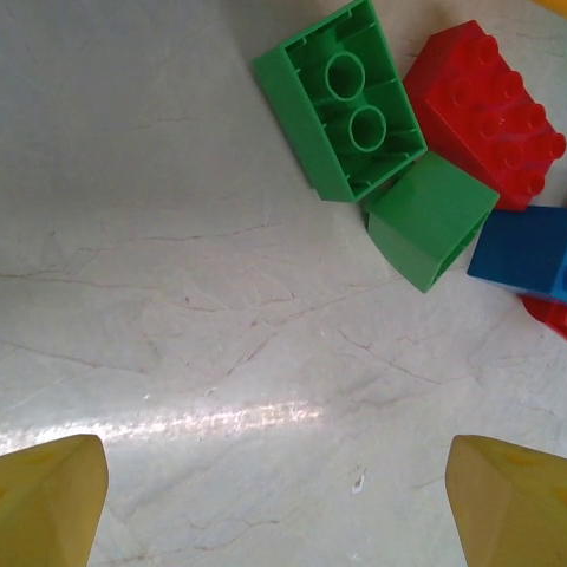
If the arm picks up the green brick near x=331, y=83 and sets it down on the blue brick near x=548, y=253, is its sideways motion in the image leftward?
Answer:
no
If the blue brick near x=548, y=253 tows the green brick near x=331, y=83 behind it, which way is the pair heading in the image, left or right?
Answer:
right
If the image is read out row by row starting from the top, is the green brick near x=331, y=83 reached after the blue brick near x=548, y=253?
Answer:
no
